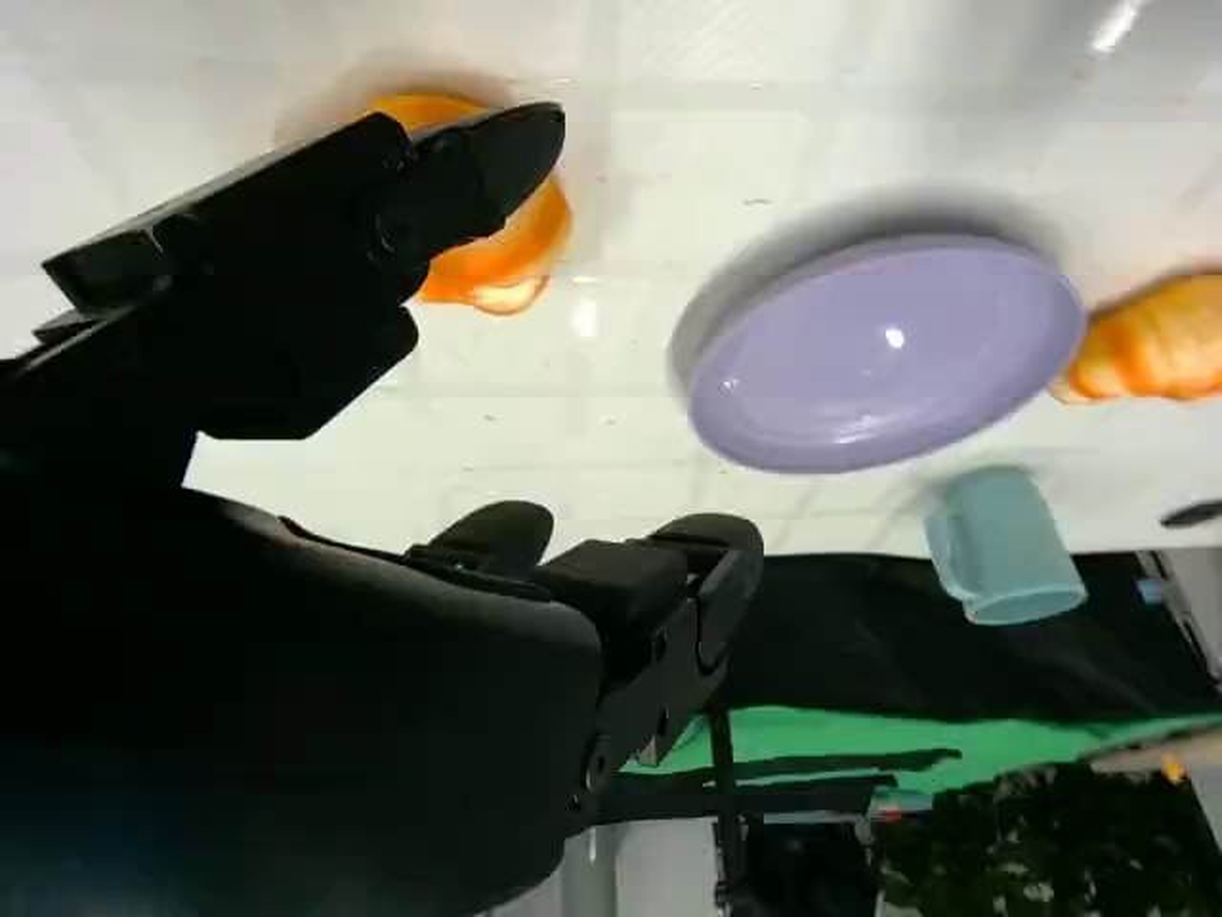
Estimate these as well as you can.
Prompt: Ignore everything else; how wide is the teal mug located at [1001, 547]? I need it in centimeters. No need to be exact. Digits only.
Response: 9

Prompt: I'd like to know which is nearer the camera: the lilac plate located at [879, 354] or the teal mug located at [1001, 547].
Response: lilac plate

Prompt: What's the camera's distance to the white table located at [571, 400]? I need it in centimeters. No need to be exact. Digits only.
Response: 42

